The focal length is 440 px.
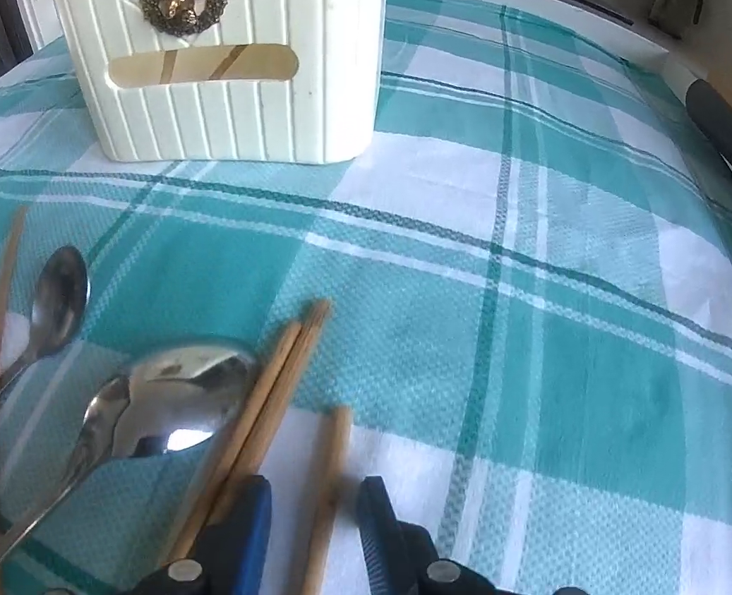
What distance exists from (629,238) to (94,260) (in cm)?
26.5

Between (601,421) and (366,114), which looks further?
(366,114)

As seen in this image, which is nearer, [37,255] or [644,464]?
[644,464]

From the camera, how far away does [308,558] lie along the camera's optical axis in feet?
0.340

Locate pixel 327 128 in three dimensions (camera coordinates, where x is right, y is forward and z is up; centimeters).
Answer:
(-1.6, 19.7, 8.2)

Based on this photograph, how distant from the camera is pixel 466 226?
7.59 inches

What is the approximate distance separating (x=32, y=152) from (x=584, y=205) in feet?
1.159

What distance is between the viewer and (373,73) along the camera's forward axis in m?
0.191

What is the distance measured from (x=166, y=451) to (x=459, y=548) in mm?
92

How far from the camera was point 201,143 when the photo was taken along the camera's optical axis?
0.670 ft

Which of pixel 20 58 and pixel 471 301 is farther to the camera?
pixel 20 58

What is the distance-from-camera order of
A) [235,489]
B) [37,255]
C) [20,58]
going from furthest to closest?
[20,58]
[37,255]
[235,489]

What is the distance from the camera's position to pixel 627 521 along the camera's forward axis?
0.116 meters

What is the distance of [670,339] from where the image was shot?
0.547 ft

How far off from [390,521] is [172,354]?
3.43 inches

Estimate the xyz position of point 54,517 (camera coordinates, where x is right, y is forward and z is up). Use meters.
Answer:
(-0.099, 0.099, -0.067)

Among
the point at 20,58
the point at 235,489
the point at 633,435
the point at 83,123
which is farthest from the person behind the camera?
the point at 20,58

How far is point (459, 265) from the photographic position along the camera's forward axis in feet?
0.582

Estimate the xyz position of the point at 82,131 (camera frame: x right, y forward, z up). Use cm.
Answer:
(-18.9, 24.0, 12.6)

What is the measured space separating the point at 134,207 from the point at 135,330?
77 mm

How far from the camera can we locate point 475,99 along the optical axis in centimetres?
28.1

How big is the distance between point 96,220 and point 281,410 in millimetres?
139

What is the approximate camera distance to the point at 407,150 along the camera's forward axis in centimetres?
22.7
